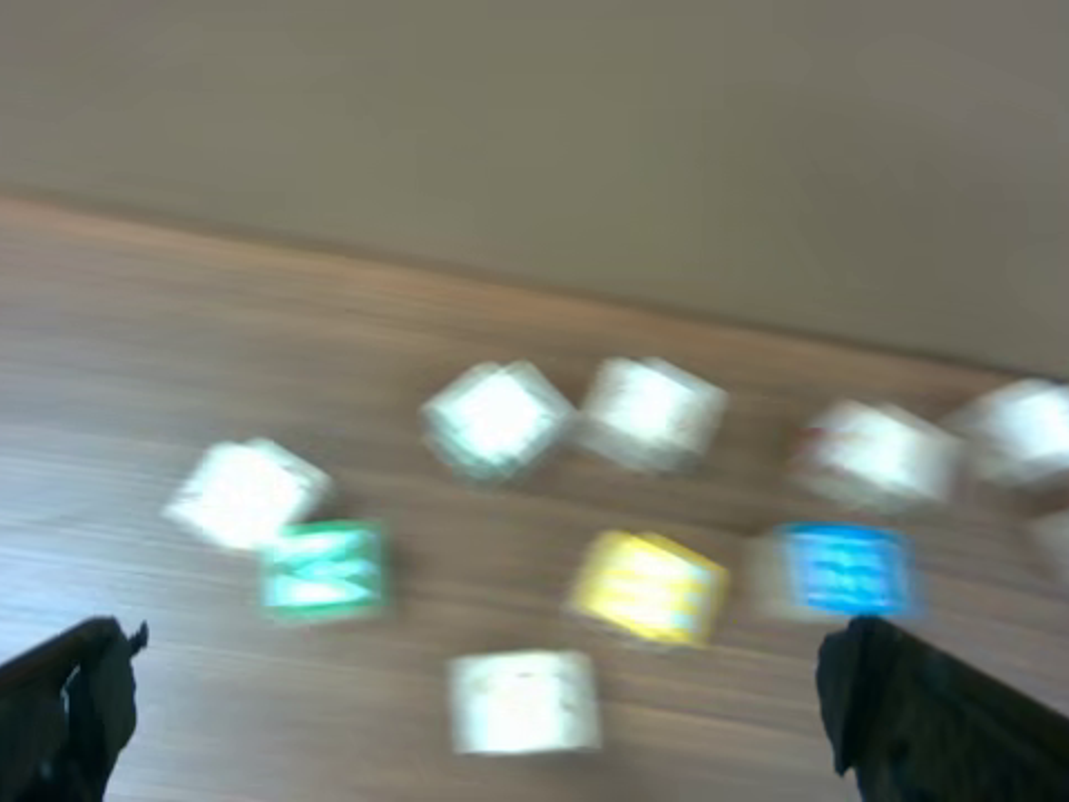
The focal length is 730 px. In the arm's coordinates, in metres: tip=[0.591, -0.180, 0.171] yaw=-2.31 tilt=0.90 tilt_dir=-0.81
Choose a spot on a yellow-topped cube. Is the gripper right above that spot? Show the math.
Yellow-topped cube: pixel (649, 589)
Going straight down, the gripper lands at: (437, 713)
Gap right in the image ≈ 0.071 m
Gap up in the image ≈ 0.041 m
Image right, in the arm's axes = (cos(yaw), sin(yaw)) = (cos(-2.31), sin(-2.31)) = (-0.674, -0.739)
Image up, in the arm's axes = (-sin(yaw), cos(yaw)) = (0.739, -0.674)
Move = gap right × image right + gap up × image up = 0.071 × (-0.674, -0.739) + 0.041 × (0.739, -0.674) = (-0.018, -0.080) m
New position = tip + move = (0.591, -0.180) + (-0.018, -0.080) = (0.573, -0.260) m
Length of the move = √((-0.018)² + (-0.080)²) = 0.082 m
Lined up (within 0.02 m)? 0.082 ≥ 0.02, so no
